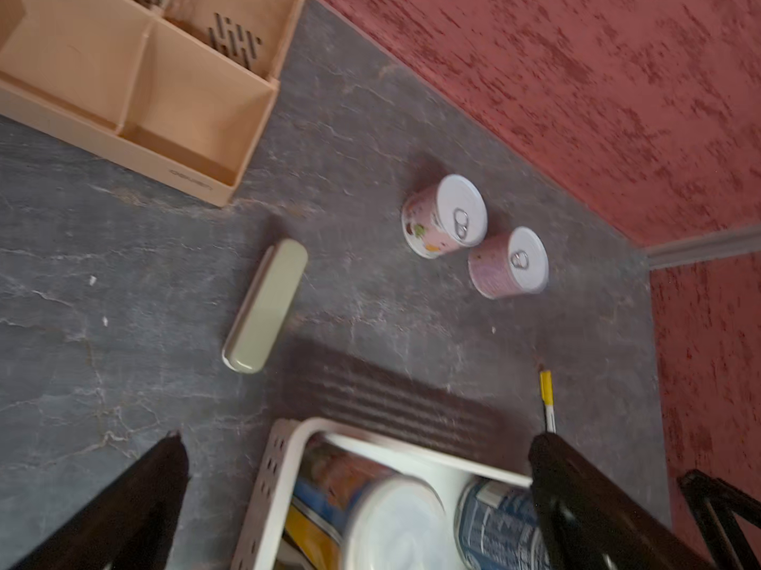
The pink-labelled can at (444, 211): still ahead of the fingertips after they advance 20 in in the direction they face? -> No.
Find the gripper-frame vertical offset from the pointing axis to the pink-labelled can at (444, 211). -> Down: 1.9 in.
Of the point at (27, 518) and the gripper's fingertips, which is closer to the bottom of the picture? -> The point at (27, 518).
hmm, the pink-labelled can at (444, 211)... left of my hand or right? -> Right.
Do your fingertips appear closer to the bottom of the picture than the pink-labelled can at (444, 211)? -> Yes.
